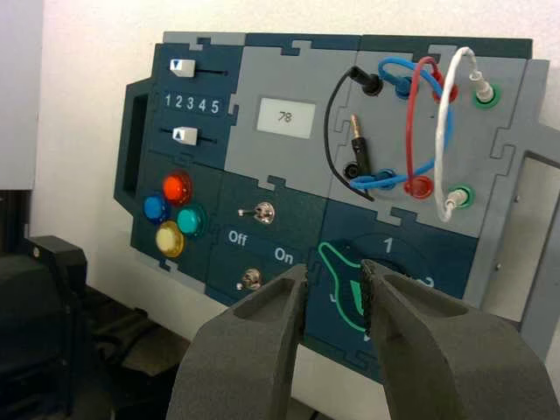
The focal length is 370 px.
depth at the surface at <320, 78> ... 10.0 inches
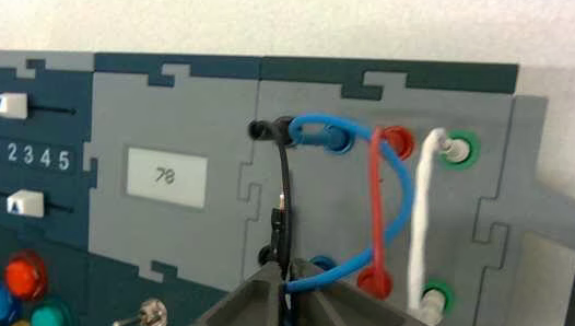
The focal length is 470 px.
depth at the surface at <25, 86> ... 10.3 inches
